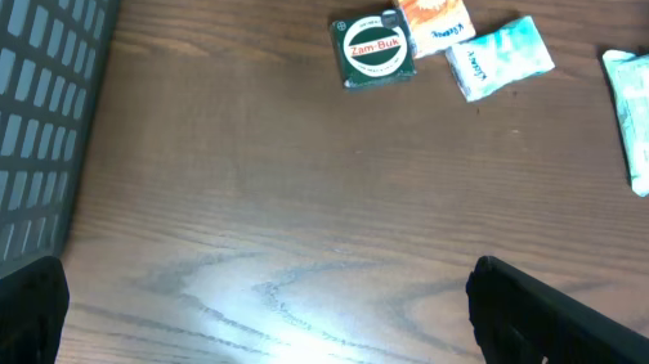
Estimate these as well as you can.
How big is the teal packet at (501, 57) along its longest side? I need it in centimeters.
Maybe 7.7 cm.
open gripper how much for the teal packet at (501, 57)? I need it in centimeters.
Something like 4.5 cm.
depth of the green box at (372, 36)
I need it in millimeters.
About 373 mm from the camera.
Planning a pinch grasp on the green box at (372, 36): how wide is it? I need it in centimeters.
Close to 6.7 cm.
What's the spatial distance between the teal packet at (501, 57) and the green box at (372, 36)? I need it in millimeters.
The distance is about 109 mm.
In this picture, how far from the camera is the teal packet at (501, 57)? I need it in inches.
Looks like 13.9 in.
